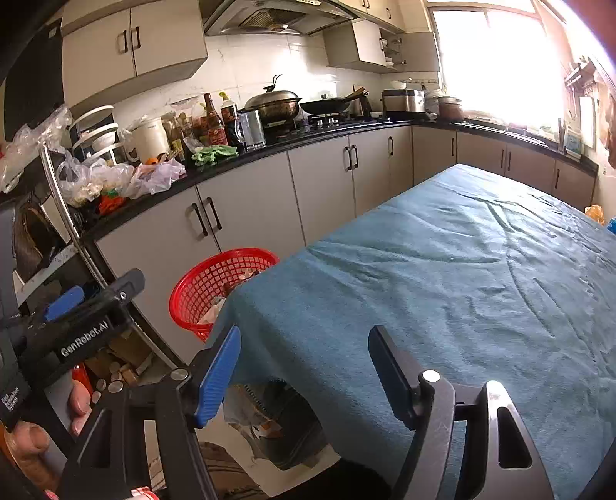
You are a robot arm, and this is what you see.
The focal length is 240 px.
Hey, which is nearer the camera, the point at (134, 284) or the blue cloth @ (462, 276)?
the point at (134, 284)
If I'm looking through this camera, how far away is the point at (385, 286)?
21.9 centimeters
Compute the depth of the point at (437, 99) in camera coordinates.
131.8 centimeters
